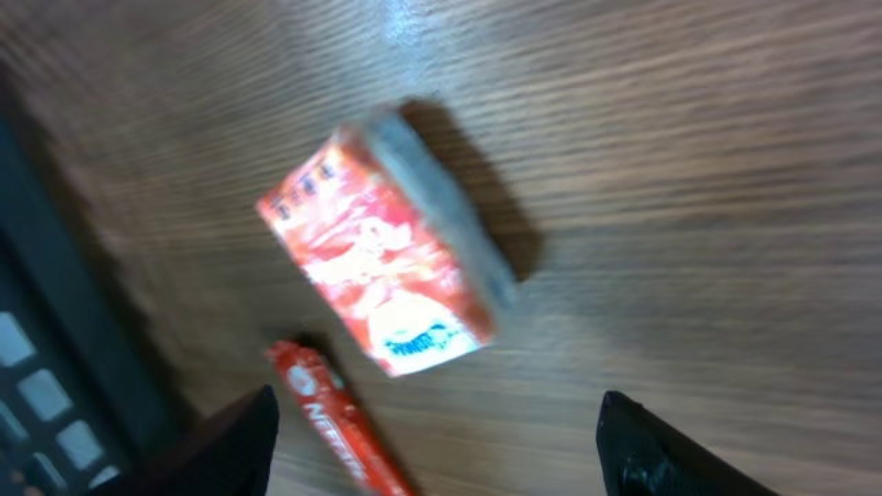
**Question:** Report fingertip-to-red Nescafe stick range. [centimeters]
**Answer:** 12.2 cm

